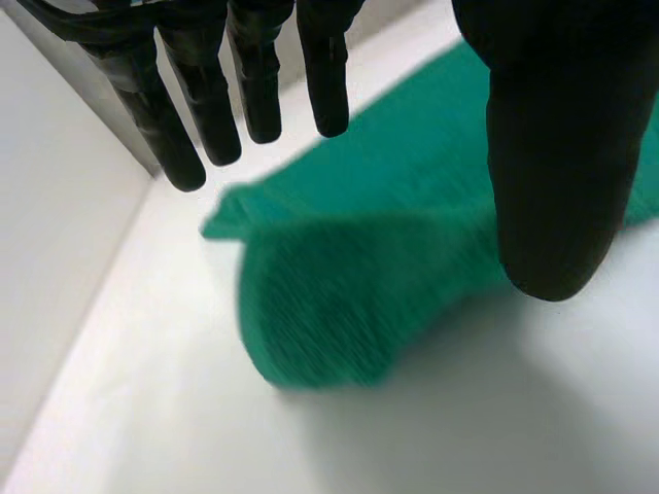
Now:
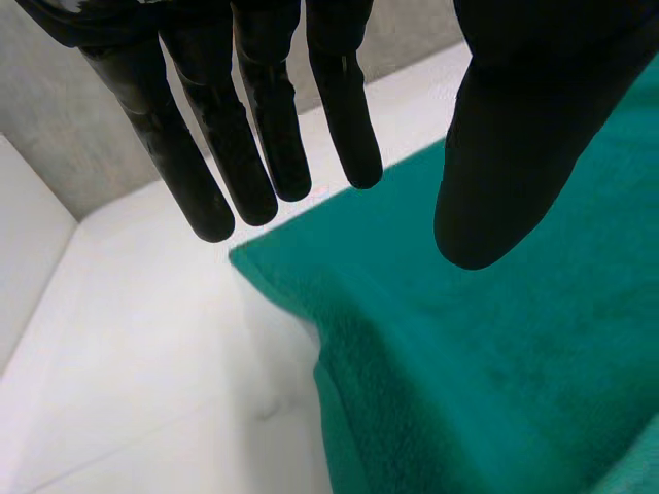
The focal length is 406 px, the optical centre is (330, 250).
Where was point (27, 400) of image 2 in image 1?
[109, 323]
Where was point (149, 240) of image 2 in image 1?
[213, 180]
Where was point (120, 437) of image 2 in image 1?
[183, 344]
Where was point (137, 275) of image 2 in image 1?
[201, 210]
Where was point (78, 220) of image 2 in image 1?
[153, 176]
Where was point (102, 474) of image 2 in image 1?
[166, 376]
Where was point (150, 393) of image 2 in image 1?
[210, 305]
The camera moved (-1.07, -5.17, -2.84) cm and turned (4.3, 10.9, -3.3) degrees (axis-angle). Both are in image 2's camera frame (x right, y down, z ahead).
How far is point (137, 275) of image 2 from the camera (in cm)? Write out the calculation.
Same point in image 1: (201, 210)
Lens distortion: small
With the camera's turn undone = (201, 210) rotated by (-4.3, -10.9, 3.3) degrees = (112, 228)
Shift in y = 228 - 275 = -47 px
Pixels from centre = 228 - 250 = -22 px
Depth = (focal length * move down - pixels from centre * move ahead) / shift = (406 * (-5.17) - (-22) * (-2.84)) / (-47) = (-2099.02 - 62.48) / (-47) = -2161.5 / (-47) = 46.0 cm
